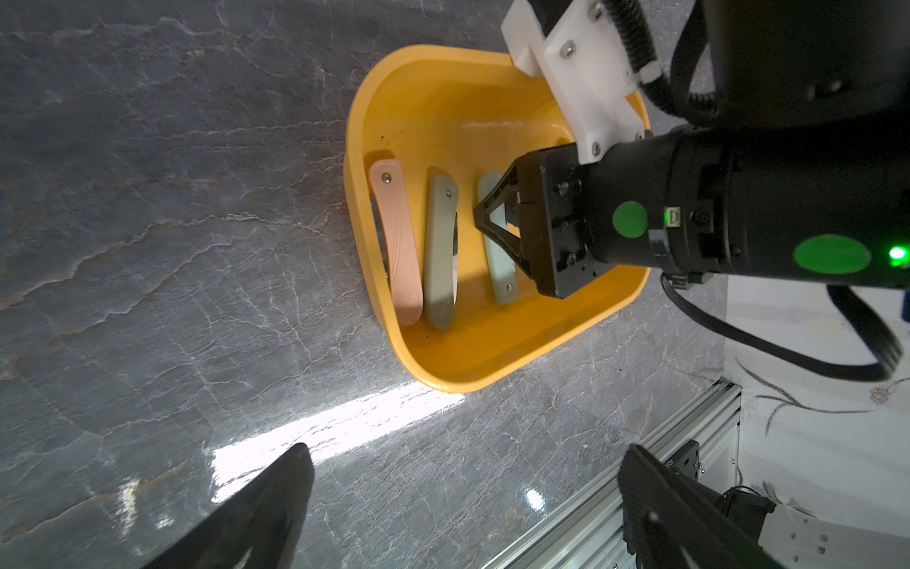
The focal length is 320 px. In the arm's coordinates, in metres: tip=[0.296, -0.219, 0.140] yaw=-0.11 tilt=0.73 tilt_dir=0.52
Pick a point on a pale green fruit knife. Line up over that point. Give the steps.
Pale green fruit knife: at (502, 279)
Where the gripper would land: (340, 357)
Offset right in the picture ≈ 0.123 m
Offset up in the picture ≈ 0.042 m
Picture right, in the arm's axes = (cos(yaw), sin(yaw)) = (cos(-0.11), sin(-0.11)) = (0.994, -0.110)
Picture up, in the arm's axes = (-sin(yaw), cos(yaw)) = (0.110, 0.994)
Move = offset right × picture right + offset up × picture up = 0.123 × (0.994, -0.110) + 0.042 × (0.110, 0.994) = (0.127, 0.028) m
Goal = tip + move = (0.296, -0.219) + (0.127, 0.028) = (0.423, -0.191) m
Distance to move = √(0.127² + 0.028²) = 0.130 m
Lined up before moving (within 0.02 m)? 0.130 ≥ 0.02, so no
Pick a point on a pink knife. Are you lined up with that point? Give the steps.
Pink knife: at (397, 240)
Where the gripper would land: (340, 357)
Offset right in the picture ≈ 0.034 m
Offset up in the picture ≈ 0.068 m
Picture right, in the arm's axes = (cos(yaw), sin(yaw)) = (cos(-0.11), sin(-0.11)) = (0.994, -0.110)
Picture up, in the arm's axes = (-sin(yaw), cos(yaw)) = (0.110, 0.994)
Move = offset right × picture right + offset up × picture up = 0.034 × (0.994, -0.110) + 0.068 × (0.110, 0.994) = (0.041, 0.064) m
Goal = tip + move = (0.296, -0.219) + (0.041, 0.064) = (0.337, -0.155) m
Distance to move = √(0.041² + 0.064²) = 0.076 m
Lined up (within 0.02 m)? 0.076 ≥ 0.02, so no
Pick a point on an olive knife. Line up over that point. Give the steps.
Olive knife: at (439, 245)
Where the gripper would land: (340, 357)
Offset right in the picture ≈ 0.064 m
Offset up in the picture ≈ 0.066 m
Picture right, in the arm's axes = (cos(yaw), sin(yaw)) = (cos(-0.11), sin(-0.11)) = (0.994, -0.110)
Picture up, in the arm's axes = (-sin(yaw), cos(yaw)) = (0.110, 0.994)
Move = offset right × picture right + offset up × picture up = 0.064 × (0.994, -0.110) + 0.066 × (0.110, 0.994) = (0.071, 0.059) m
Goal = tip + move = (0.296, -0.219) + (0.071, 0.059) = (0.367, -0.160) m
Distance to move = √(0.071² + 0.059²) = 0.092 m
Lined up before moving (within 0.02 m)? 0.092 ≥ 0.02, so no
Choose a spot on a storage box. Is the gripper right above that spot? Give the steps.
Storage box: at (443, 98)
Where the gripper would land: (340, 357)
Offset right in the picture ≈ 0.056 m
Offset up in the picture ≈ 0.148 m
Picture right, in the arm's axes = (cos(yaw), sin(yaw)) = (cos(-0.11), sin(-0.11)) = (0.994, -0.110)
Picture up, in the arm's axes = (-sin(yaw), cos(yaw)) = (0.110, 0.994)
Move = offset right × picture right + offset up × picture up = 0.056 × (0.994, -0.110) + 0.148 × (0.110, 0.994) = (0.072, 0.141) m
Goal = tip + move = (0.296, -0.219) + (0.072, 0.141) = (0.368, -0.078) m
Distance to move = √(0.072² + 0.141²) = 0.158 m
Lined up (within 0.02 m)? 0.158 ≥ 0.02, so no
